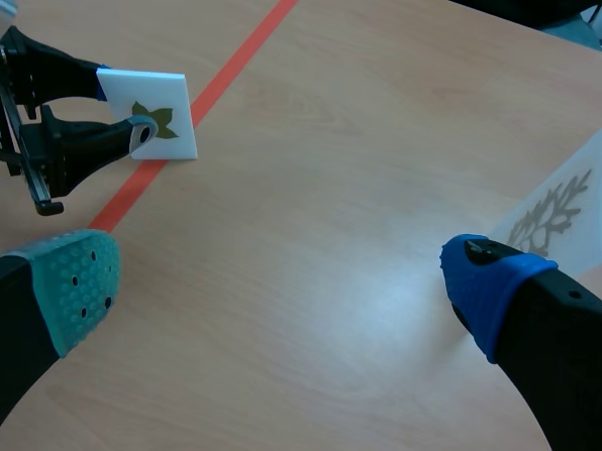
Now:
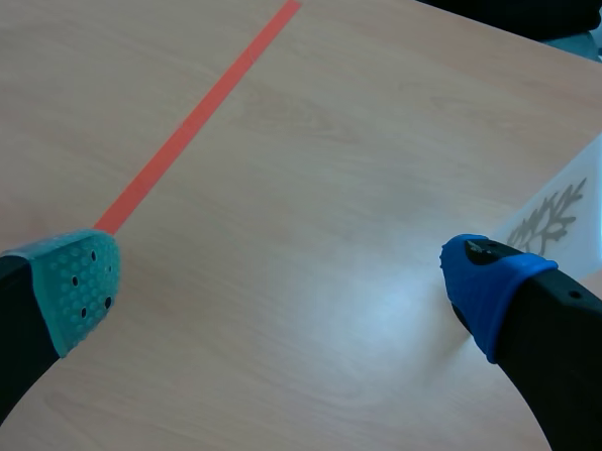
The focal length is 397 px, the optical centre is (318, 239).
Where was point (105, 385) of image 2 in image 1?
[106, 378]
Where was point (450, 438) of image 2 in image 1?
[452, 431]
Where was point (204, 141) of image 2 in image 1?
[204, 134]
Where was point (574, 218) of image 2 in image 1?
[579, 210]
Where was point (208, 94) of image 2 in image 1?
[208, 86]
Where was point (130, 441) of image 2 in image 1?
[132, 434]
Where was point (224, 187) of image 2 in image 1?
[225, 179]
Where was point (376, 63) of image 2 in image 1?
[378, 53]
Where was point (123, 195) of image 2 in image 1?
[123, 188]
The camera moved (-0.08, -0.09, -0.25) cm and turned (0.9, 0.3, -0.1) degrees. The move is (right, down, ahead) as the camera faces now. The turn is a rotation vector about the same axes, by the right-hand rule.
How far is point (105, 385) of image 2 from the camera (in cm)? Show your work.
Match in image 1: (106, 378)
Lens distortion: small
With the camera's turn undone = (106, 378) rotated by (-0.9, -0.3, 0.1) degrees = (102, 385)
Disparity in x = 102 - 105 = -3 px, too small to triangulate
Depth ≈ 27.8 cm
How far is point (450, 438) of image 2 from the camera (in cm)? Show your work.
Match in image 1: (452, 431)
Lens distortion: small
With the camera's turn undone = (452, 431) rotated by (-0.9, -0.3, 0.1) degrees = (450, 439)
Disparity in y = 439 - 438 = 1 px, too small to triangulate
Depth ≈ 28.5 cm
